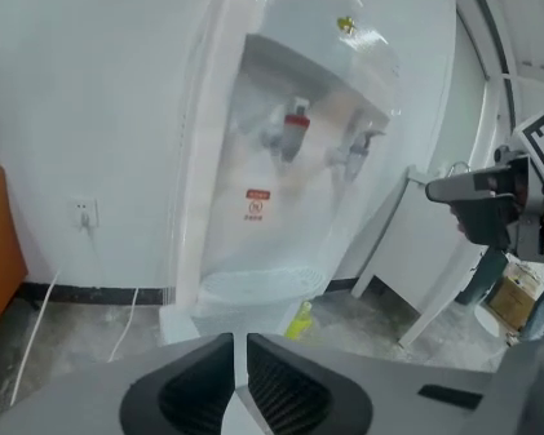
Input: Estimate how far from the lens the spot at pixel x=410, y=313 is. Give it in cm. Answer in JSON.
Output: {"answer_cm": 113.7}
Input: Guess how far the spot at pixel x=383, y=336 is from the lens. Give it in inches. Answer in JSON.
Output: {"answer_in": 33.8}
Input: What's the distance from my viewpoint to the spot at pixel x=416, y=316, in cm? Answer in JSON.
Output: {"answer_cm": 111.1}
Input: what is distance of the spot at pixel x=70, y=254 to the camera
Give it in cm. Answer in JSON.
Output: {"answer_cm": 40.9}
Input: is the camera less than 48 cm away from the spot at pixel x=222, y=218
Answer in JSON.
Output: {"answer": true}
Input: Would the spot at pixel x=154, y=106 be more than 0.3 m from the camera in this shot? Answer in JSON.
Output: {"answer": true}
